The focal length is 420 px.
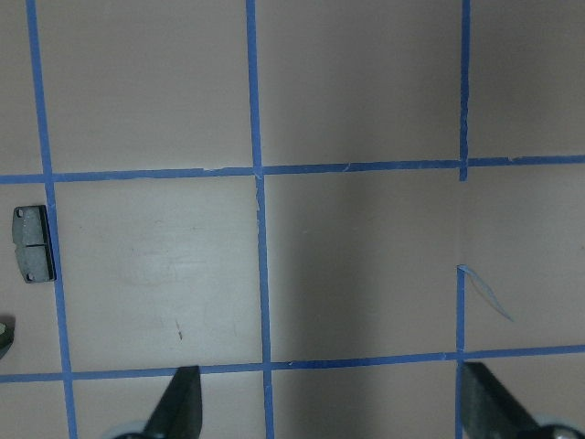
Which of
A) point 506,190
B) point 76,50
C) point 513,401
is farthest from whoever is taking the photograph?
point 506,190

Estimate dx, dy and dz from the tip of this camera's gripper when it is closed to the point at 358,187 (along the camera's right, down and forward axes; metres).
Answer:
(0.062, -0.098, 0.337)

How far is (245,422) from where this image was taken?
1.726ft

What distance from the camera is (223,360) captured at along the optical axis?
1.692ft

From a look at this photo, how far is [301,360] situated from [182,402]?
1.366 feet

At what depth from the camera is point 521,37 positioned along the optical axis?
485mm

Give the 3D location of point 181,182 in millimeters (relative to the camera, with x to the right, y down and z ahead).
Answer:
(-131, -45, 488)

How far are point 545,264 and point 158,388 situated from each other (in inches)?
19.53

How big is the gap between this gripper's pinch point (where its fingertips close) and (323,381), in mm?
391

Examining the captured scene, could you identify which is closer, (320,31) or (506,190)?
(320,31)

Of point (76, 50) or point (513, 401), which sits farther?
point (76, 50)

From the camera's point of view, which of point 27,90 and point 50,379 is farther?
point 50,379

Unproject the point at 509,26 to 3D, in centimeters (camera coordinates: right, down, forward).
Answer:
(24.6, -22.2, 48.3)

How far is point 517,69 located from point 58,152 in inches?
21.05

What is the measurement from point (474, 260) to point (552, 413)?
0.764 feet

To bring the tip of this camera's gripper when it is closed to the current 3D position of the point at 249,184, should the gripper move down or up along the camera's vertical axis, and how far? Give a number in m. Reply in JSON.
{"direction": "up", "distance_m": 0.100}

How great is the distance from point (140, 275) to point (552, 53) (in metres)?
0.546

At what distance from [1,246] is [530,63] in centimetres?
64.7

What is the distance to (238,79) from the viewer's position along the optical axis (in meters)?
0.477

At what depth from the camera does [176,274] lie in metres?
0.501

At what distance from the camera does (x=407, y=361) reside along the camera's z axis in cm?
52.5

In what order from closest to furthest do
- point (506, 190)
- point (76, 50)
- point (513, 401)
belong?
point (513, 401) < point (76, 50) < point (506, 190)

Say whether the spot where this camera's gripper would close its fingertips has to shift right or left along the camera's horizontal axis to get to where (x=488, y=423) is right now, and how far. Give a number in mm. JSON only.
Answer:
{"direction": "right", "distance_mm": 44}

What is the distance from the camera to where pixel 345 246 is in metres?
0.505

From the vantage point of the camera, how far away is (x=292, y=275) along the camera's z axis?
1.663 feet

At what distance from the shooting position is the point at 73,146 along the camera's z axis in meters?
0.478

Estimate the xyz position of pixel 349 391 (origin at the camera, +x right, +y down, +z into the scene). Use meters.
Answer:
(0.068, 0.212, 0.527)
